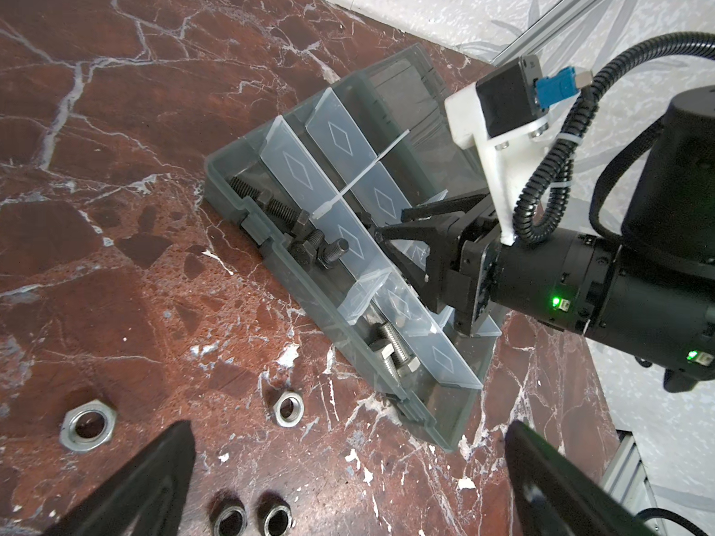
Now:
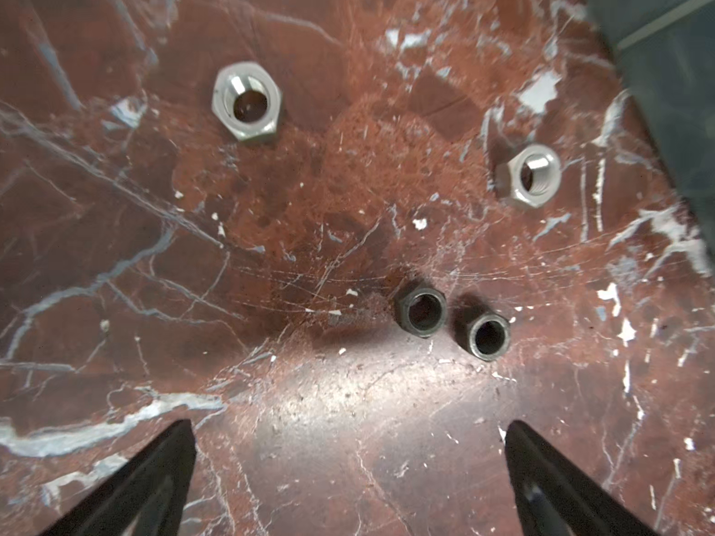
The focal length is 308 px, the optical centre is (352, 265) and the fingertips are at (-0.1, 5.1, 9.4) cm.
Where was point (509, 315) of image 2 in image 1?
[293, 496]
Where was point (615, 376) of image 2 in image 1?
[368, 508]
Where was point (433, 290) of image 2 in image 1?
[236, 505]
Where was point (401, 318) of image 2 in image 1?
out of view
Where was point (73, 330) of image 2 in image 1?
out of view
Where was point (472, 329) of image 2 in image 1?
[265, 522]
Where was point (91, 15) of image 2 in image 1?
out of view
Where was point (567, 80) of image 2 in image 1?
[302, 345]
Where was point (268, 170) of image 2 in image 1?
[103, 460]
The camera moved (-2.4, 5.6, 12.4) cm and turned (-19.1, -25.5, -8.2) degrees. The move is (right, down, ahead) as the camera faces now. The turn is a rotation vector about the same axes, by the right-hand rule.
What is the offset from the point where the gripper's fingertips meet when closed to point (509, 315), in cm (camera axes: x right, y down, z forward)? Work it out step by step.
Match in image 1: (293, 496)
Lens distortion: small
Without the rotation = (293, 496) rotated by (19.1, 25.5, 8.2) degrees = (411, 363)
Parallax in x = 411 - 509 = -98 px
Pixels from centre = 411 - 352 = 59 px
Depth = (focal length * move right - pixels from centre * move ahead) / parallax = (308 * (-2.4) - 59 * 12.4) / (-98) = (-739.2 - 731.6) / (-98) = -1470.8 / (-98) = 15.0 cm
Right of the camera = (x - centre x) * depth / focal length = (509 - 352) * 15.0 / 308 = 7.6 cm
Down from the camera = (y - centre y) * depth / focal length = (315 - 265) * 15.0 / 308 = 2.4 cm
From the fingertips = (right, down, depth) - fingertips = (7.6, 2.4, 15.0) - (-0.1, 5.1, 9.4) = (7.7, -2.7, 5.6) cm
Between the fingers? no
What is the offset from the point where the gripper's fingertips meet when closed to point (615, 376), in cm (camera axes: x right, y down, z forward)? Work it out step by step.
Match in image 1: (368, 508)
Lens distortion: small
Without the rotation = (368, 508) rotated by (19.1, 25.5, 8.2) degrees = (475, 395)
Parallax in x = 475 - 615 = -140 px
Pixels from centre = 475 - 352 = 123 px
Depth = (focal length * move right - pixels from centre * move ahead) / parallax = (308 * (-2.4) - 123 * 12.4) / (-140) = (-739.2 - 1525.2) / (-140) = -2264.4 / (-140) = 16.2 cm
Right of the camera ~ 13.9 cm
Down from the camera ~ 5.5 cm
From the fingertips = (right, down, depth) - fingertips = (13.9, 5.5, 16.2) - (-0.1, 5.1, 9.4) = (14.0, 0.4, 6.8) cm
Between the fingers? no
